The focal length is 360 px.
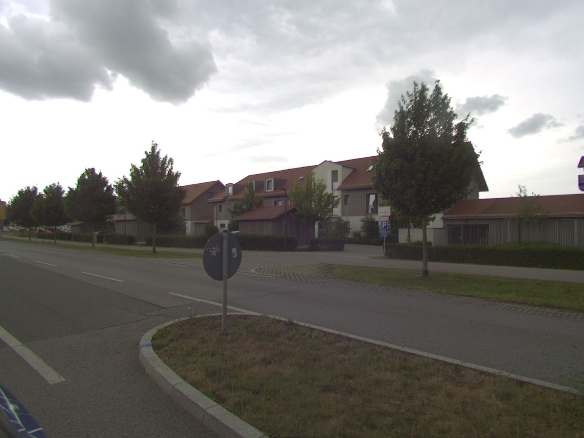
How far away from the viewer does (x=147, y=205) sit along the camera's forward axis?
2381cm

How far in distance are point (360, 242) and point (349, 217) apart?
184 inches

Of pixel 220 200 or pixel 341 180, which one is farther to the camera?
pixel 220 200

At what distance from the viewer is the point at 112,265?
15.2 m

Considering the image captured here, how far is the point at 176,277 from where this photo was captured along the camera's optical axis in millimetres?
10907

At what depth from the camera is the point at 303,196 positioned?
89.3 feet

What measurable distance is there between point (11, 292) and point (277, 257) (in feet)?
47.6

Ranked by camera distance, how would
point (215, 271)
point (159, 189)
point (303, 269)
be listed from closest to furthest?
point (215, 271)
point (303, 269)
point (159, 189)

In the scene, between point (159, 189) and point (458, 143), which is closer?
point (458, 143)

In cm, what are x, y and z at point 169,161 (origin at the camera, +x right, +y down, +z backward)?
(-867, -397, -2584)

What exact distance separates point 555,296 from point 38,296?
12048mm

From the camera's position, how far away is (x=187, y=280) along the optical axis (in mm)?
10498

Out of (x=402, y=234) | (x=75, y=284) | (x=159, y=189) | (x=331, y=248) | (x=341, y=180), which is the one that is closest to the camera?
(x=75, y=284)

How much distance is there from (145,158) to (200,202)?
39.5 meters

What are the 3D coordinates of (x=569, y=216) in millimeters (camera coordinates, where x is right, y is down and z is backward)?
(20289, -199, -26440)

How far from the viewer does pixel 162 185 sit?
81.6 ft

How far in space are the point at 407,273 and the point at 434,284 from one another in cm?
221

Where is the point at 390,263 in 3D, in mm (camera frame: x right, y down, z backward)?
(4677, 2046, -17286)

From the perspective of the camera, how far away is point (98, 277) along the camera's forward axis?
10852mm

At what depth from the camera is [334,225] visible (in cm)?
3789

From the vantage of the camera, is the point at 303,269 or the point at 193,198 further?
the point at 193,198

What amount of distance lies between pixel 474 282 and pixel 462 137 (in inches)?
177

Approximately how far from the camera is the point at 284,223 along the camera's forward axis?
94.3ft
